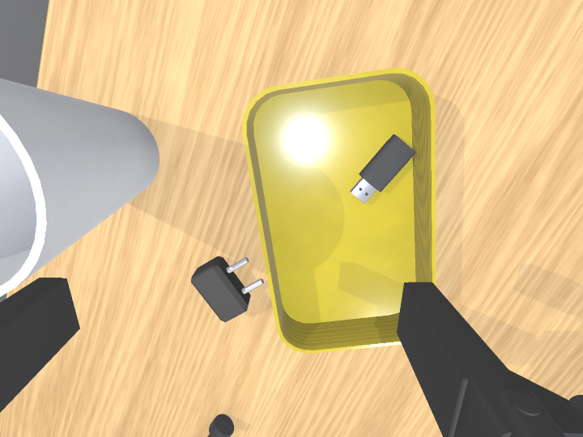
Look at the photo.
* **measured depth of the charger seen at [223, 287]:** 8.4 in
* **measured depth of the USB stick seen at [382, 168]:** 7.7 in
* **measured depth of the point at [317, 207]:** 8.4 in
